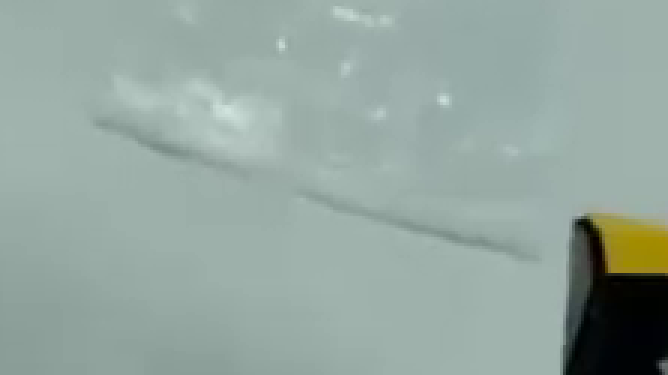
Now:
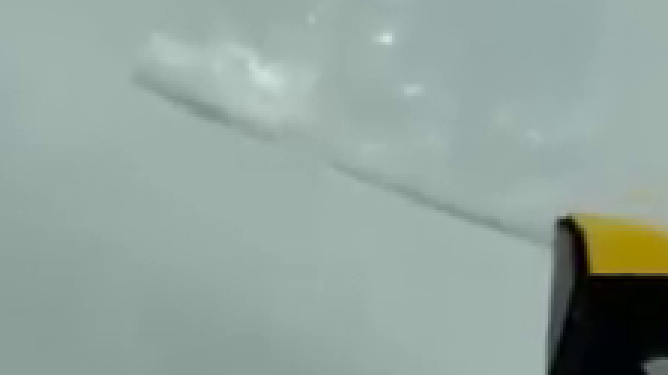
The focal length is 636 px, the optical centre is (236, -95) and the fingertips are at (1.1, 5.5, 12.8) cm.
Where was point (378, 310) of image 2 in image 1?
[353, 332]
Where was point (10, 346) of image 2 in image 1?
out of view
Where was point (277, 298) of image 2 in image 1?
[249, 326]
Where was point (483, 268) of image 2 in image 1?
[456, 284]
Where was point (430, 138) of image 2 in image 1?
[397, 160]
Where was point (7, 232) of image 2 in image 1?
out of view
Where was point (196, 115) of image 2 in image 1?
[159, 152]
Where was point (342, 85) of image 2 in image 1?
[306, 115]
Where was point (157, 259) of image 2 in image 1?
[127, 294]
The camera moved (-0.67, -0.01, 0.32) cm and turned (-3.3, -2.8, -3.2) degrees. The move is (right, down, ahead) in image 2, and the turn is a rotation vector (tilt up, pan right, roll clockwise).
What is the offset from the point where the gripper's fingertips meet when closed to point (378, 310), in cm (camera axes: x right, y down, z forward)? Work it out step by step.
Match in image 1: (353, 332)
Lens distortion: too large to triangulate
Estimated depth: about 15.5 cm
Right of the camera: about 4.2 cm
Down from the camera: about 11.8 cm
Offset = (right, down, depth) - fingertips = (4.2, 11.8, 15.5) - (1.1, 5.5, 12.8) = (3.1, 6.3, 2.7) cm
If I closed now, would that point be between the fingertips? no
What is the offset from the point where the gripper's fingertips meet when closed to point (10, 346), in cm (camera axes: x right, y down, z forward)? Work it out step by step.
Match in image 1: out of view, so can't triangulate
Estimated depth: about 14.4 cm
Right of the camera: about -6.6 cm
Down from the camera: about 12.8 cm
Offset = (right, down, depth) - fingertips = (-6.6, 12.8, 14.4) - (1.1, 5.5, 12.8) = (-7.7, 7.3, 1.6) cm
If I closed now, would that point be between the fingertips? no
